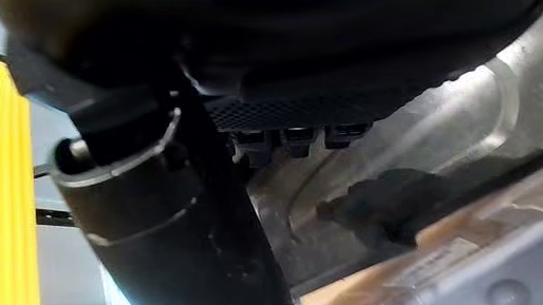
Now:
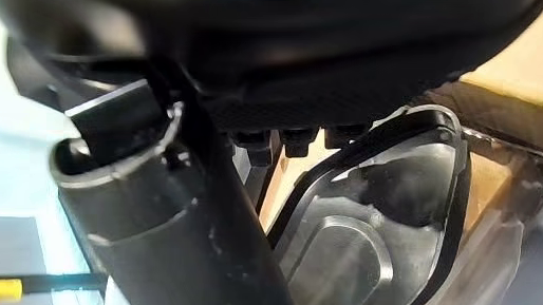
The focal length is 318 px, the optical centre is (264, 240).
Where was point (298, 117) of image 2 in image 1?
on the gripper
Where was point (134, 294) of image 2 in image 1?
on the gripper
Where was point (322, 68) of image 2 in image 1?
on the gripper
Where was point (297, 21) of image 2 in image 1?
on the gripper
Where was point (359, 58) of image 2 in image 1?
on the gripper
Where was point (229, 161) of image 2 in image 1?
on the gripper
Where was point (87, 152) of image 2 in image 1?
on the gripper
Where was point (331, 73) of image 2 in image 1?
on the gripper
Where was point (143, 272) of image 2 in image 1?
on the gripper
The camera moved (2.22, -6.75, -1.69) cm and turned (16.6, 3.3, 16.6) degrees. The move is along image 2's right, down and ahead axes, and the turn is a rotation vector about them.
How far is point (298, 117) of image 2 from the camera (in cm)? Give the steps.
Same point in image 1: it moves with the camera, so can't triangulate
Depth ≈ 6.6 cm
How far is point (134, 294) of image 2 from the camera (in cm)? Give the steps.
Same point in image 1: it moves with the camera, so can't triangulate
Depth ≈ 6.8 cm
